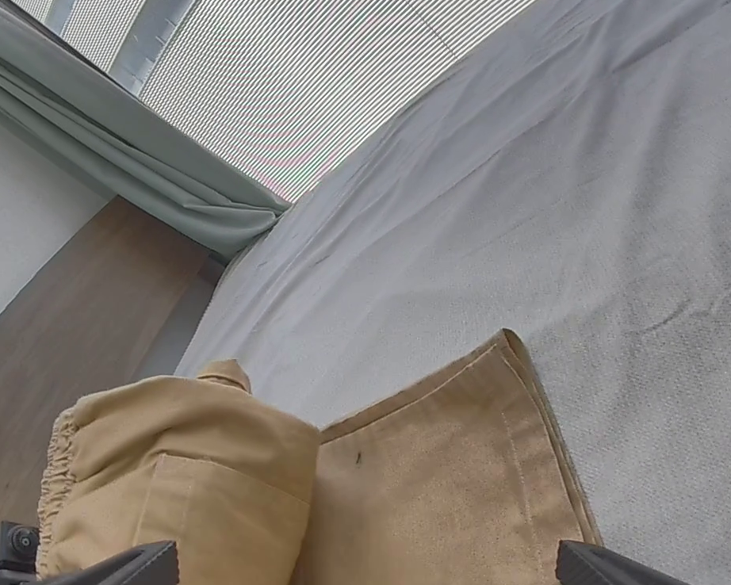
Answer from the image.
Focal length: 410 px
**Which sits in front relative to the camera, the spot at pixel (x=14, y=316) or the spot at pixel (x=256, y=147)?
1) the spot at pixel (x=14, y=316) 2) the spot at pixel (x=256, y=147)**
1

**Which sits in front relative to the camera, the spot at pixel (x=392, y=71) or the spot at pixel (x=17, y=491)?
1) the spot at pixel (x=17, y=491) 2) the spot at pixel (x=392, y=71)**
1

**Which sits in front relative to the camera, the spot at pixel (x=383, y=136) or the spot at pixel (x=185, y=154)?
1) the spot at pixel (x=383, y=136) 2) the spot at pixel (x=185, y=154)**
1

